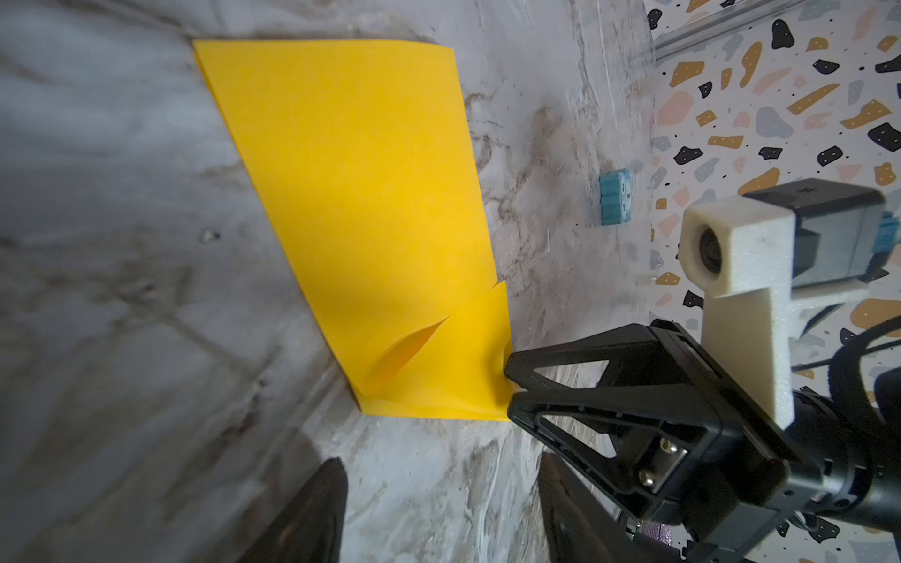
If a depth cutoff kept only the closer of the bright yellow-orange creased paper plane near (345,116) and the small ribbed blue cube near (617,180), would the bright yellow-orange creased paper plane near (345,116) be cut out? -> no
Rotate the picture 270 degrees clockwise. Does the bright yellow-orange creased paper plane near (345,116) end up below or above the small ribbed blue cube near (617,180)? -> below
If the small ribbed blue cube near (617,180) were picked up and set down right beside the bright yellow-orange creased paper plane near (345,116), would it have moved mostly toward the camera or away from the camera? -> toward the camera
